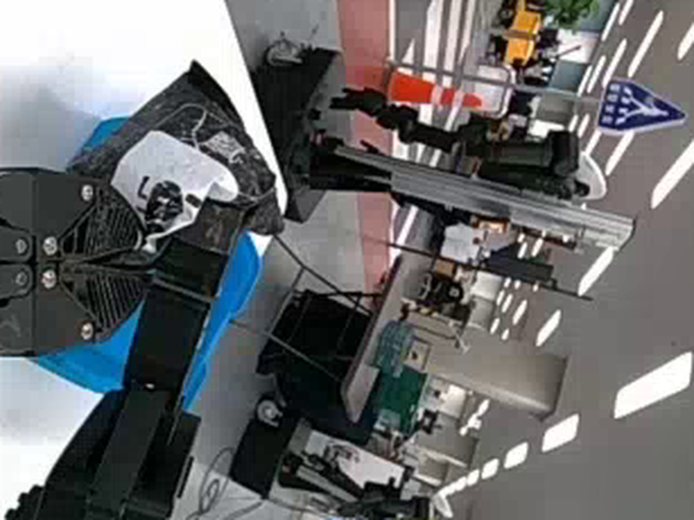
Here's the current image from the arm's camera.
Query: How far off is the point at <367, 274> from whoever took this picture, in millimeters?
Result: 5732 mm.
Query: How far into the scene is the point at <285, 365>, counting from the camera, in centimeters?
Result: 291.8 cm.
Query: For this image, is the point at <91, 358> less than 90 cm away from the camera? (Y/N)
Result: Y.
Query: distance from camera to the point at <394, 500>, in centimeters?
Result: 302.1 cm.
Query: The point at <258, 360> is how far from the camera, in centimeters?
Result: 307.1 cm.
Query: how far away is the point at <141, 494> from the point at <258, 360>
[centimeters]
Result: 296.5 cm.
